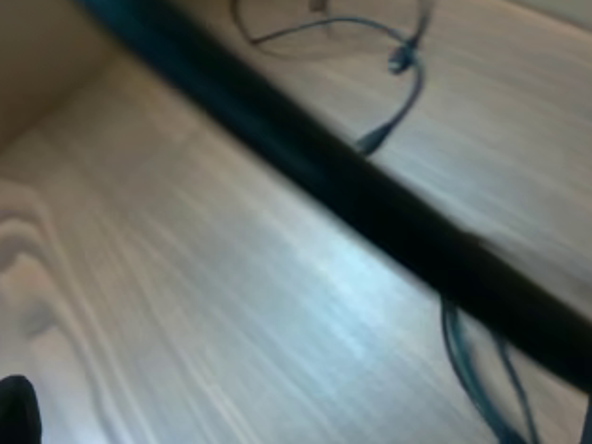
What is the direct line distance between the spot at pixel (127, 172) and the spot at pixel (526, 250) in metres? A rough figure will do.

0.48 m.

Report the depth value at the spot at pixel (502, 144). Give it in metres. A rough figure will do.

0.59 m.

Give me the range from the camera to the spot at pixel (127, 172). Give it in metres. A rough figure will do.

0.77 m.

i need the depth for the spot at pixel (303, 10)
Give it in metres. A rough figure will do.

0.81 m.

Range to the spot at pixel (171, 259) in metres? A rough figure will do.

0.67 m.

